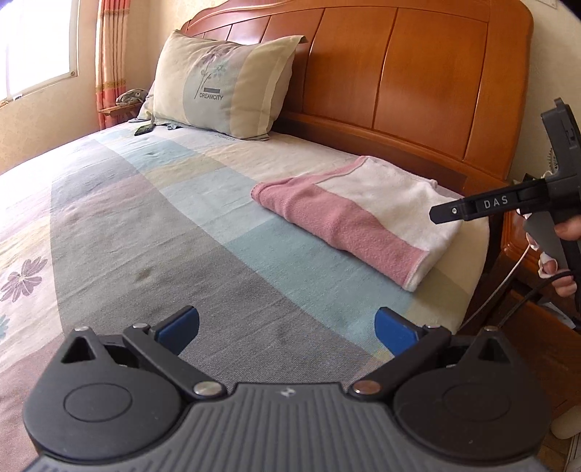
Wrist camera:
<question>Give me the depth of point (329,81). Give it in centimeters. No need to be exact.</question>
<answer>69 centimeters</answer>
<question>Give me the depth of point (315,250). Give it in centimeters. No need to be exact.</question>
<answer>36 centimeters</answer>
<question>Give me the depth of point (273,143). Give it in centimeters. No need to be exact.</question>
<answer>73 centimeters</answer>
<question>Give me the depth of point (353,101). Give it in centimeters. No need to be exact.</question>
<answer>66 centimeters</answer>
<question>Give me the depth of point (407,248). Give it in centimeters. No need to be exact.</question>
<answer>31 centimeters</answer>
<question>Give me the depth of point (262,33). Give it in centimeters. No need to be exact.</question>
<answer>81 centimeters</answer>
